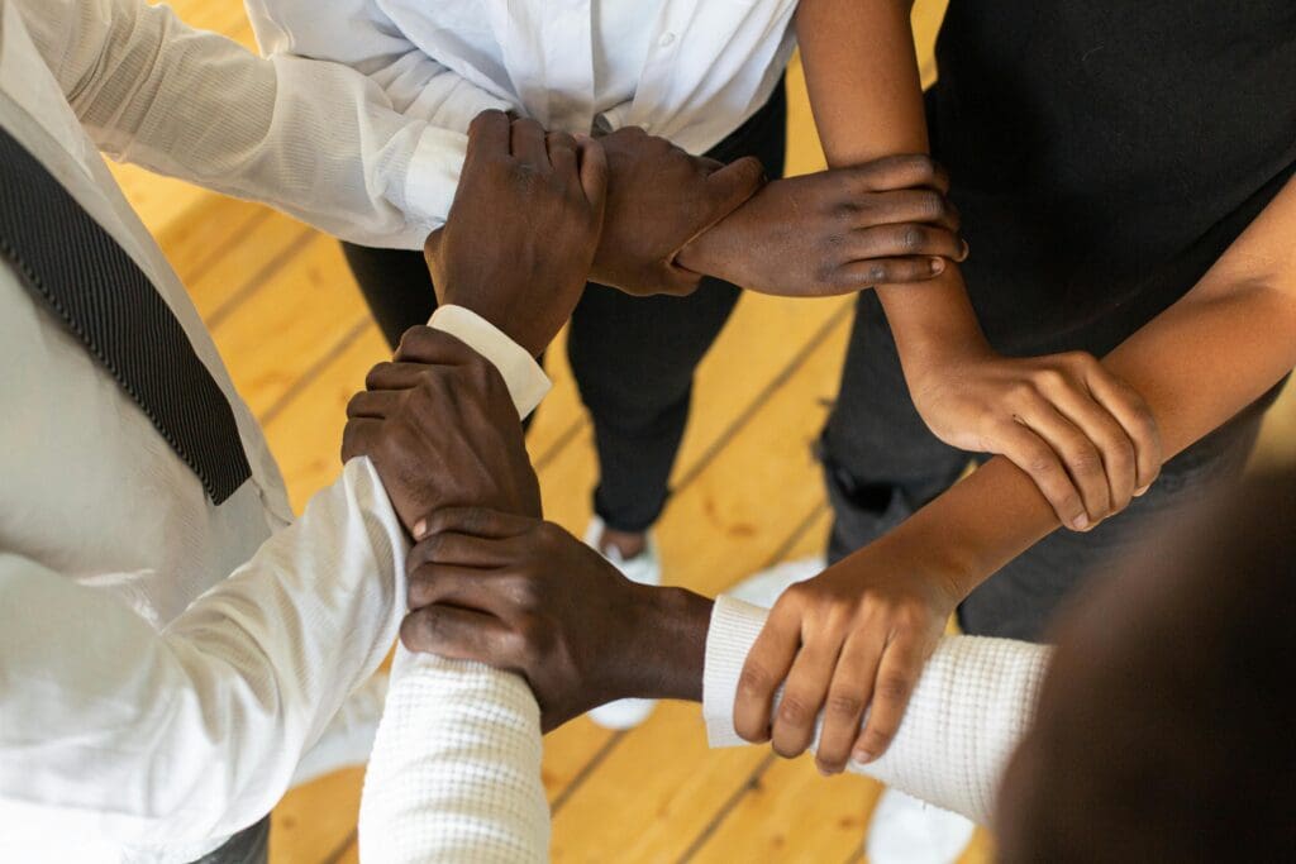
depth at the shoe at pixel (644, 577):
2.18 m.
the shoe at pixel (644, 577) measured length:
0.25 m.
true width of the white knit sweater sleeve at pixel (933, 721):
0.11 m.
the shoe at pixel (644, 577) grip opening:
0.10 m.
